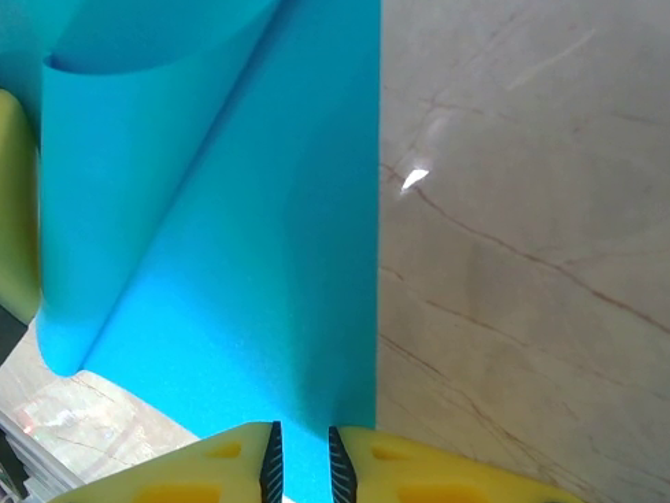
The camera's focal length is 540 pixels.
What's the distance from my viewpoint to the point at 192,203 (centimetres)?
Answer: Around 8.3 cm.
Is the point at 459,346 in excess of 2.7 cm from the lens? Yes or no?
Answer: Yes.
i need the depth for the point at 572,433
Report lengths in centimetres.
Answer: Around 6.3 cm.
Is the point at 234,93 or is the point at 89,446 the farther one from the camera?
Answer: The point at 89,446.
